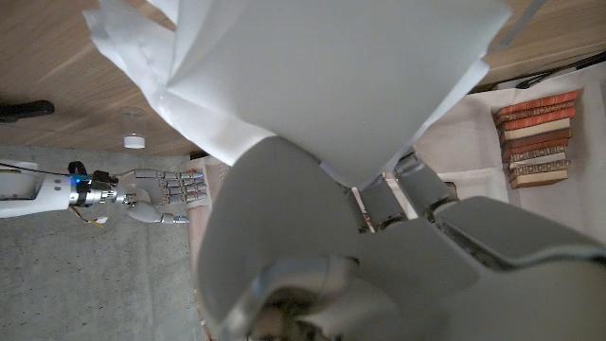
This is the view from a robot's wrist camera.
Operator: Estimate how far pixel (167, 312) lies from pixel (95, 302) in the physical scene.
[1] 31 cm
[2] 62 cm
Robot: [1]
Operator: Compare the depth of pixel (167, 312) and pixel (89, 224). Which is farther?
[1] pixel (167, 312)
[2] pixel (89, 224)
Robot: [1]
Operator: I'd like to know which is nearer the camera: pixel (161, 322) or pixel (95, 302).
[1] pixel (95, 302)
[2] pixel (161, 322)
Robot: [1]
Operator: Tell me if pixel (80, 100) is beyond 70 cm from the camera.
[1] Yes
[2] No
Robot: [2]
